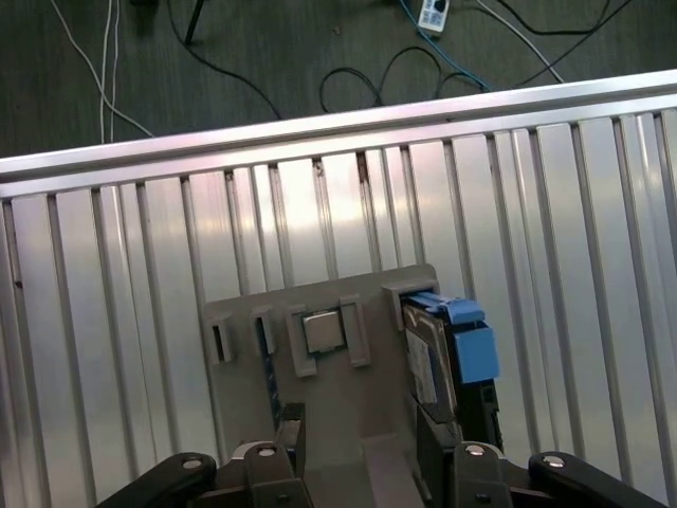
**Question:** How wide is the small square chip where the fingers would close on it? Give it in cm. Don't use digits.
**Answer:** Three centimetres

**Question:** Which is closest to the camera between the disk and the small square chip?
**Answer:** The disk

